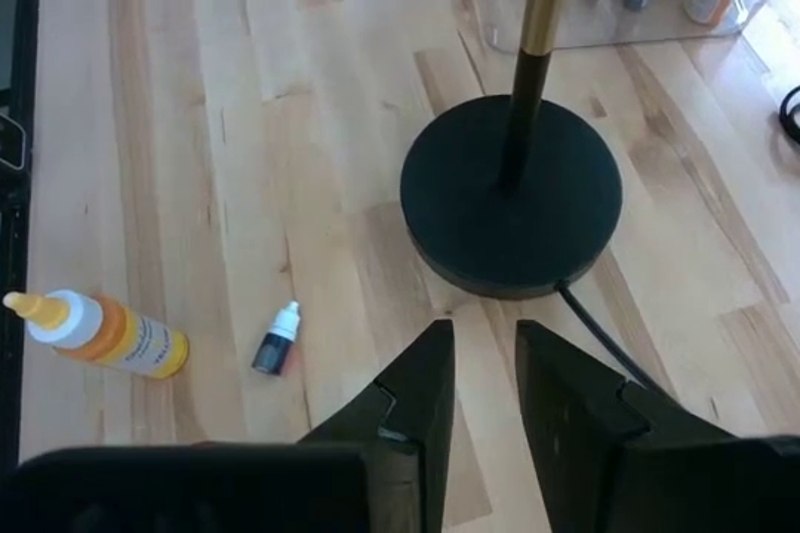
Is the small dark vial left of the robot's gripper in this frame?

Yes.

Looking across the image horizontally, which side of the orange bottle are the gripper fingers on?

Right.

